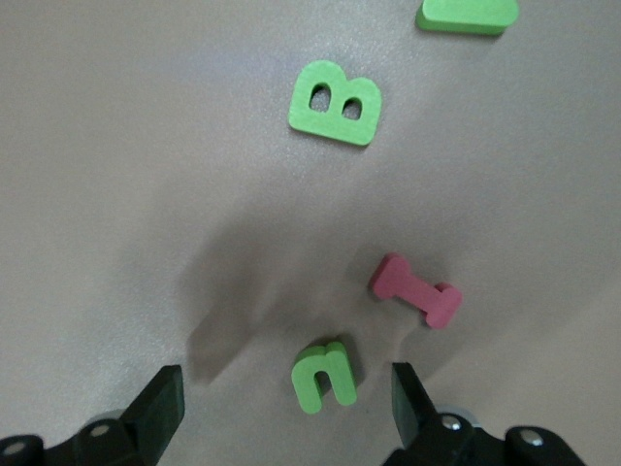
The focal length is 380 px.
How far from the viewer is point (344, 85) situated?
0.13 metres

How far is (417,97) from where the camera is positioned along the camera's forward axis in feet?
0.45

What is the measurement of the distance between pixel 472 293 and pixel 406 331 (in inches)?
1.18

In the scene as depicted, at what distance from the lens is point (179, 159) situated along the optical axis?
14.1cm

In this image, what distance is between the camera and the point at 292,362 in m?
0.15

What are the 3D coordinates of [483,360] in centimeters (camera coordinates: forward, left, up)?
(15.2, -7.0, -5.1)

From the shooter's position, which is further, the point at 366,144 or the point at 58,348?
the point at 58,348

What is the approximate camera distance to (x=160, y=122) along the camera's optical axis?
0.14 m

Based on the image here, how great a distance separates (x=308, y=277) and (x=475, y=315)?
0.07 meters

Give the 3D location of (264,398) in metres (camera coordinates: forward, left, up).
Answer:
(0.157, 0.020, -0.069)

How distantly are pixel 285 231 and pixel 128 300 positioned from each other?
0.230ft

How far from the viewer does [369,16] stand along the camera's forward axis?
5.18 inches

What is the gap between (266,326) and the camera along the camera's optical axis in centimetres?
15.2

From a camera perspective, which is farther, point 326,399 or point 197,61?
point 326,399

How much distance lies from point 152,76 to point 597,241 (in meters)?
0.18

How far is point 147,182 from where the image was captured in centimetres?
14.3
